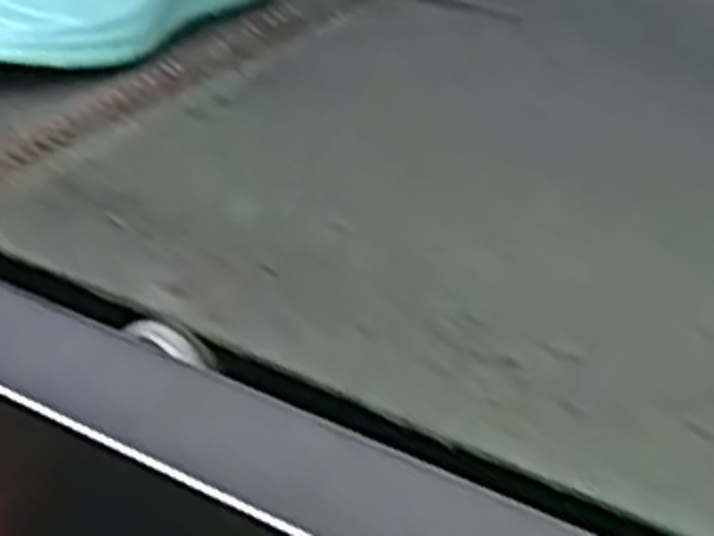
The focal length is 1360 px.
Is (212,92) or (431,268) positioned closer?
(431,268)

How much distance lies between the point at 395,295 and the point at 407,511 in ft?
0.323

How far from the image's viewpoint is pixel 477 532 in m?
0.318

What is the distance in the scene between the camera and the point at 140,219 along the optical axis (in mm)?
439

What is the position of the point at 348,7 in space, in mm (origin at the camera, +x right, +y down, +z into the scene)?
(-4, -124, 642)

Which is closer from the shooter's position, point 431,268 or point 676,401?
point 676,401

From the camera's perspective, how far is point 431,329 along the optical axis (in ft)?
1.288

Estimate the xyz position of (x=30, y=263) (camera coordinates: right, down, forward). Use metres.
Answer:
(-0.103, -0.001, 0.423)

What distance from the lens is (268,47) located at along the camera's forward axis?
58.5 centimetres

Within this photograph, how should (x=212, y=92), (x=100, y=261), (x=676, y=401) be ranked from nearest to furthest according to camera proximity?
(x=676, y=401) → (x=100, y=261) → (x=212, y=92)

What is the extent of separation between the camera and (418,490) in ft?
1.096

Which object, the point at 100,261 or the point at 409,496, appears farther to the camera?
the point at 100,261

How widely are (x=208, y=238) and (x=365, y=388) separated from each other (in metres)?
0.096

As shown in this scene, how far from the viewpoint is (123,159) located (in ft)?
1.579

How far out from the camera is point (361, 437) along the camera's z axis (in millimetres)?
352

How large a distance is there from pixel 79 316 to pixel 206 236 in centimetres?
5.3

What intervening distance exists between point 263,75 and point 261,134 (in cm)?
5.8

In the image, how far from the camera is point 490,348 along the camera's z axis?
1.273ft

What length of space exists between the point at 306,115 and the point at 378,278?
12.9 cm

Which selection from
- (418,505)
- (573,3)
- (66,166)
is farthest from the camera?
(573,3)

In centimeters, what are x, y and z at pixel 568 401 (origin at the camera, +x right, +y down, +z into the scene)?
(5.7, 3.6, 36.9)

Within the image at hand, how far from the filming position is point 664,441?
1.161ft

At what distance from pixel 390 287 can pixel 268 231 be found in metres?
0.051
